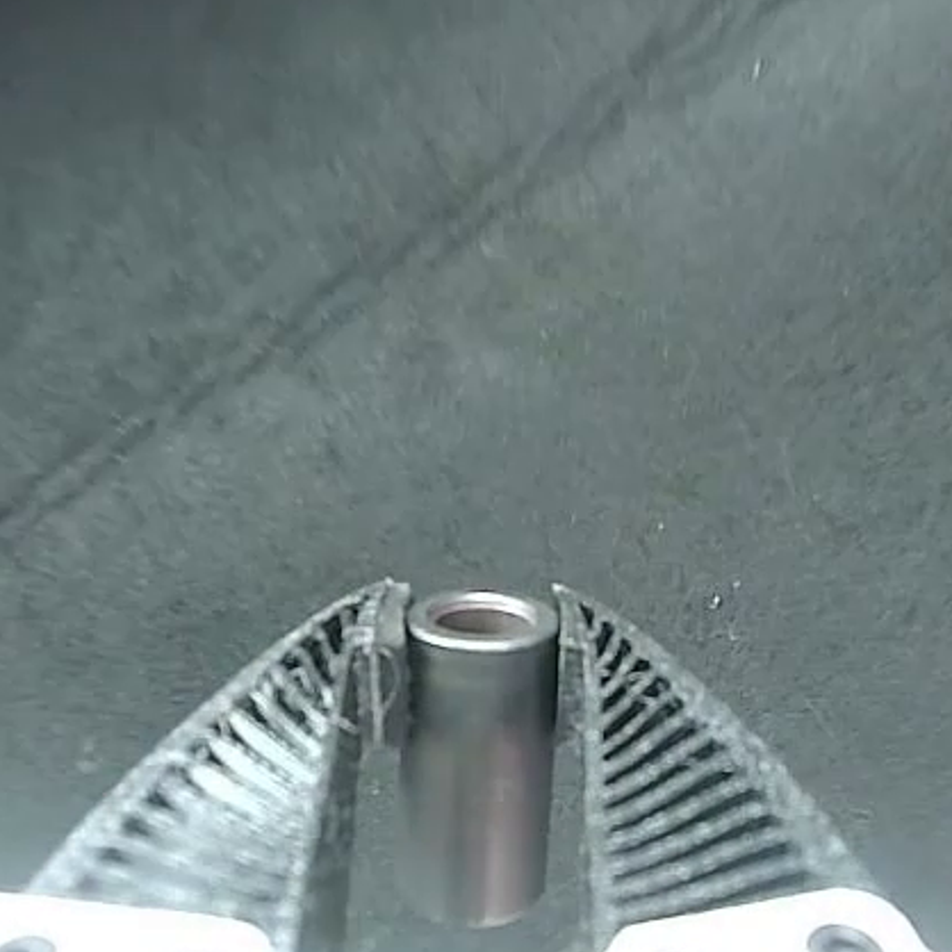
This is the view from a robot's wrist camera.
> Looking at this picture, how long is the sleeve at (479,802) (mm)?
40 mm
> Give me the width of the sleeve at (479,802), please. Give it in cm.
1.8 cm
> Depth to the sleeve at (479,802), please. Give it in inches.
4.8 in
